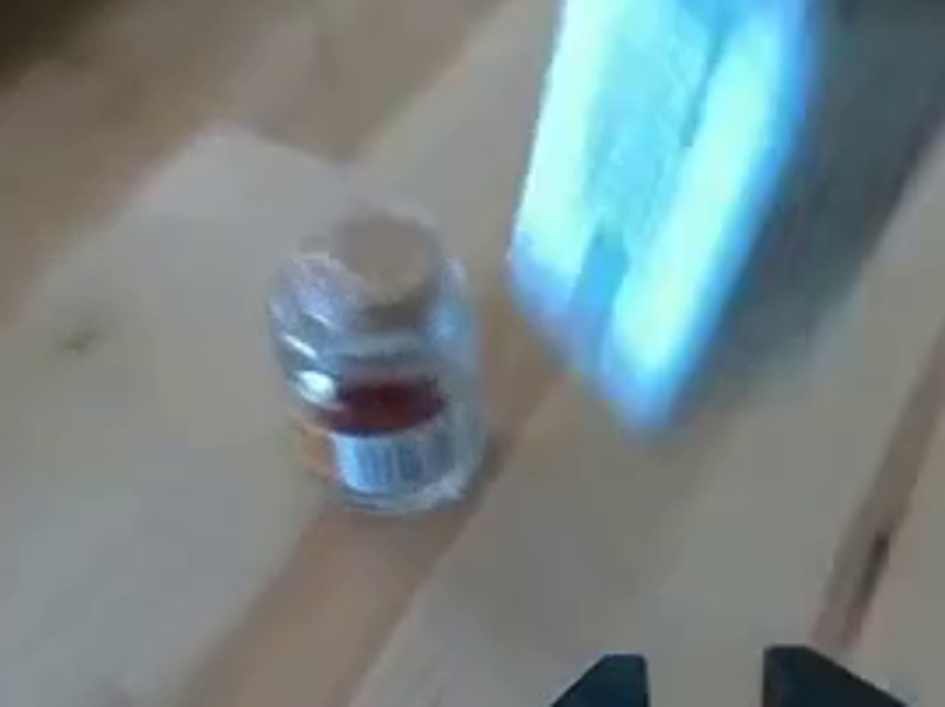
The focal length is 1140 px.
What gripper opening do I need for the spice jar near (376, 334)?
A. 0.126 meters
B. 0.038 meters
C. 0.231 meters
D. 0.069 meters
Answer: B
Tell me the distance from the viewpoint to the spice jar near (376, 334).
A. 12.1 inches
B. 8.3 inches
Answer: B
